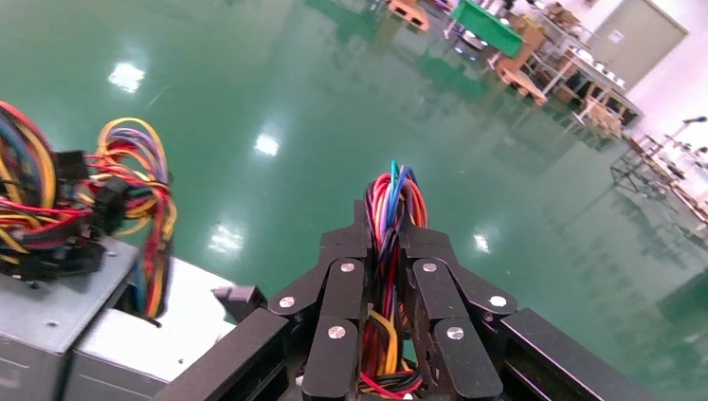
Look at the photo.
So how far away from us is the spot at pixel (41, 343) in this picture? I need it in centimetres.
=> Relative to the camera, the spot at pixel (41, 343) sits at a depth of 21.1 cm.
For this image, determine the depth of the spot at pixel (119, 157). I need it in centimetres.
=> Looking through the camera, the spot at pixel (119, 157) is about 31.1 cm away.
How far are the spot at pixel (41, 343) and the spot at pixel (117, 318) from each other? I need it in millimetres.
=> Between the spot at pixel (41, 343) and the spot at pixel (117, 318), the distance is 38 mm.
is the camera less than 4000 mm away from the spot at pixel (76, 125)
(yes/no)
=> Yes
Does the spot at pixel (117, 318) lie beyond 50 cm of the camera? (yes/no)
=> No
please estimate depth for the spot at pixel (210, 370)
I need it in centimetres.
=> The range from the camera to the spot at pixel (210, 370) is 7.8 cm.
